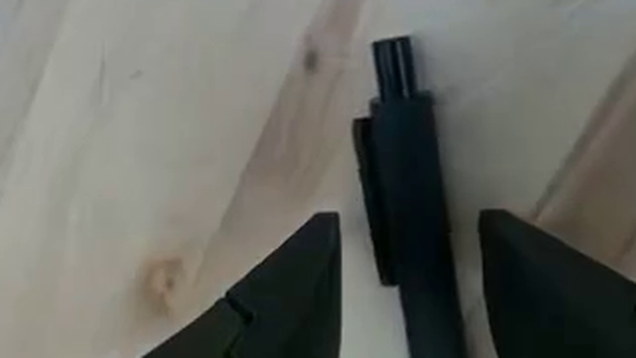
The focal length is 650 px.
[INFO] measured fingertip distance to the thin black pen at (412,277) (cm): 0.8
